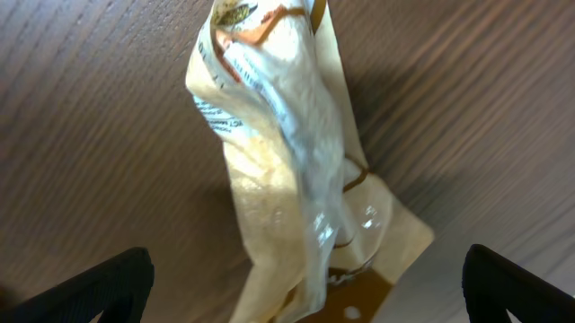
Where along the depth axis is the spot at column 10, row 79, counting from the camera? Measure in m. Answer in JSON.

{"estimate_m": 0.120}

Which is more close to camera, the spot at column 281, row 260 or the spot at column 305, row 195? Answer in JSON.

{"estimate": "spot at column 305, row 195"}

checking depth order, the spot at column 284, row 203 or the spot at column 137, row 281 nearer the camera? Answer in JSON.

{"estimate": "spot at column 137, row 281"}

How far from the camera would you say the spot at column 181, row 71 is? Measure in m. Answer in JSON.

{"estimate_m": 0.133}

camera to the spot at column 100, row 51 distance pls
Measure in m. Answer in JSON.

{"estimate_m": 0.122}

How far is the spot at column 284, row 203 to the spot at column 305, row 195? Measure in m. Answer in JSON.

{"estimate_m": 0.044}

